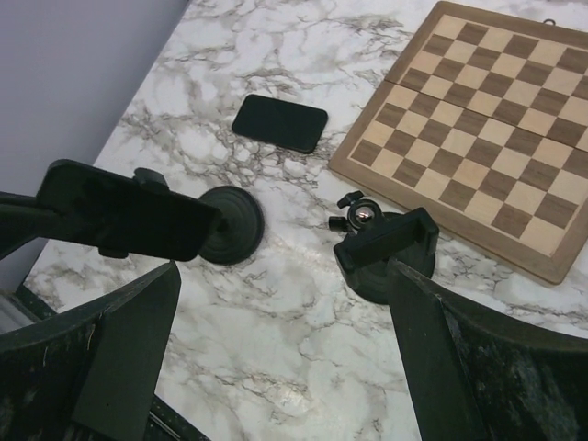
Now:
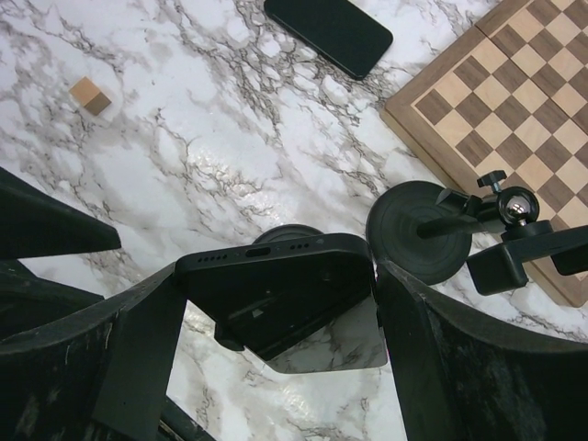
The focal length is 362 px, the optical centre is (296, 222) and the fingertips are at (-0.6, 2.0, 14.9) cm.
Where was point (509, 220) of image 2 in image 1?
[358, 226]
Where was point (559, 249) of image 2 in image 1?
[385, 235]
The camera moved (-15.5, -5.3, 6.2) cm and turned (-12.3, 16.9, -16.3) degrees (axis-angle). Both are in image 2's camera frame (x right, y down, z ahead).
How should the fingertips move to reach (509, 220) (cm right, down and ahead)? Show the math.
Same point in image 1: (358, 226)
Lens distortion: small
Without the rotation = (358, 226) rotated by (12.3, -16.9, 16.3) degrees = (259, 150)
Shift in x = 259 − 509 = -250 px
Pixels from centre = 259 − 296 = -37 px
Depth = (focal length × move right − pixels from centre × move ahead) ÷ shift = (362 × (-15.5) − (-37) × 6.2) ÷ (-250) = (-5611 − (-229.4)) ÷ (-250) = -5381.6 ÷ (-250) = 21.5 cm
Right of the camera ≈ 12.8 cm
Down from the camera ≈ -0.1 cm
Offset = (right, down, depth) − fingertips = (12.8, -0.1, 21.5) − (-0.6, 2.0, 14.9) = (13.4, -2.1, 6.6) cm
Between the fingers? no
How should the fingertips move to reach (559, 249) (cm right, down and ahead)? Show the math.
Same point in image 1: (385, 235)
Lens distortion: small
Without the rotation = (385, 235) rotated by (12.3, -16.9, 16.3) degrees = (282, 167)
Shift in x = 282 − 559 = -277 px
Pixels from centre = 282 − 296 = -14 px
Depth = (focal length × move right − pixels from centre × move ahead) ÷ shift = (362 × (-15.5) − (-14) × 6.2) ÷ (-277) = (-5611 − (-86.8)) ÷ (-277) = -5524.2 ÷ (-277) = 19.9 cm
Right of the camera ≈ 14.7 cm
Down from the camera ≈ 1.5 cm
Offset = (right, down, depth) − fingertips = (14.7, 1.5, 19.9) − (-0.6, 2.0, 14.9) = (15.3, -0.5, 5.0) cm
Between the fingers? no
